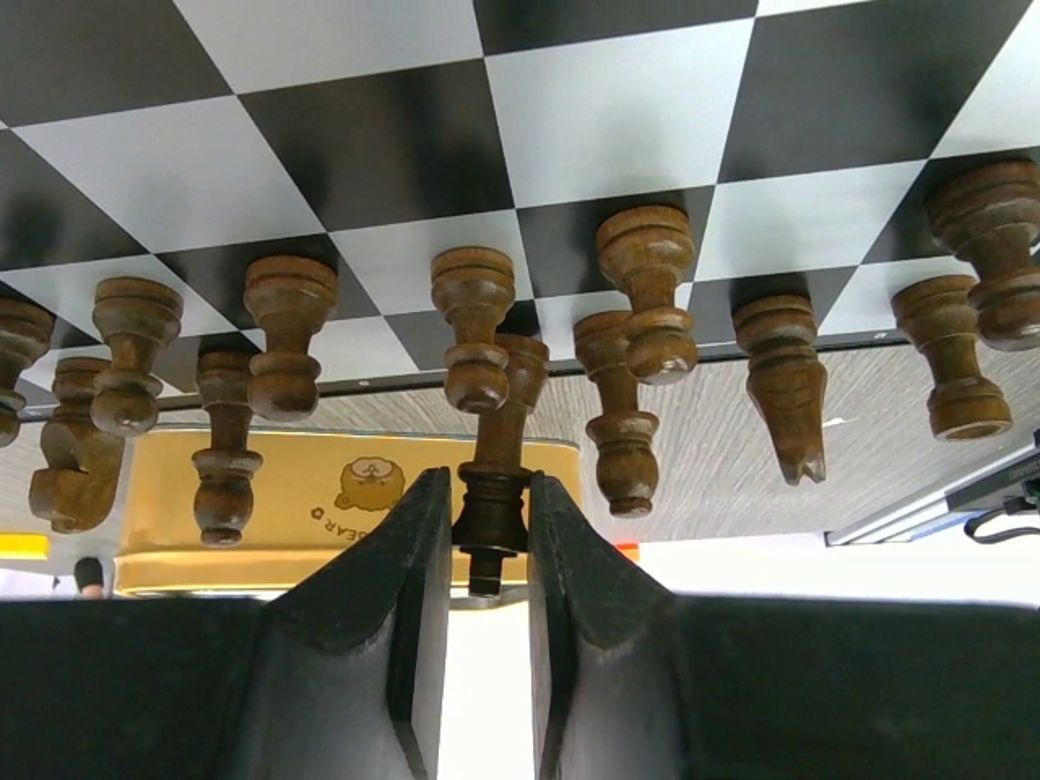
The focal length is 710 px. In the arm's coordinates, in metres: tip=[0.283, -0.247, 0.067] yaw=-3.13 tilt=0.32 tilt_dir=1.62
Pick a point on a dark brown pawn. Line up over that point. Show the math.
Dark brown pawn: at (987, 210)
Spot straight below the gripper: (482, 478)
Gap right in the image ~ 0.079 m
Gap up in the image ~ 0.056 m
Image right, in the arm's axes = (cos(yaw), sin(yaw)) = (cos(-3.13), sin(-3.13)) = (-1.000, -0.012)
Image up, in the arm's axes = (-sin(yaw), cos(yaw)) = (0.012, -1.000)
Move = gap right * image right + gap up * image up = 0.079 * (-1.000, -0.012) + 0.056 * (0.012, -1.000) = (-0.078, -0.057) m
Goal = tip + move = (0.283, -0.247) + (-0.078, -0.057) = (0.205, -0.304) m
Distance to move = sqrt((-0.078)**2 + (-0.057)**2) = 0.097 m
Lined up already (within 0.02 m)? 0.097 >= 0.02, so no
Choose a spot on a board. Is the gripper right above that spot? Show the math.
Board: at (59, 147)
Spot straight below the gripper: (482, 478)
Gap right in the image ~ -0.057 m
Gap up in the image ~ 0.069 m
Image right, in the arm's axes = (cos(yaw), sin(yaw)) = (cos(-3.13), sin(-3.13)) = (-1.000, -0.012)
Image up, in the arm's axes = (-sin(yaw), cos(yaw)) = (0.012, -1.000)
Move = gap right * image right + gap up * image up = -0.057 * (-1.000, -0.012) + 0.069 * (0.012, -1.000) = (0.058, -0.068) m
Goal = tip + move = (0.283, -0.247) + (0.058, -0.068) = (0.341, -0.315) m
Distance to move = sqrt(0.058**2 + (-0.068)**2) = 0.089 m
Lined up (within 0.02 m)? 0.089 >= 0.02, so no
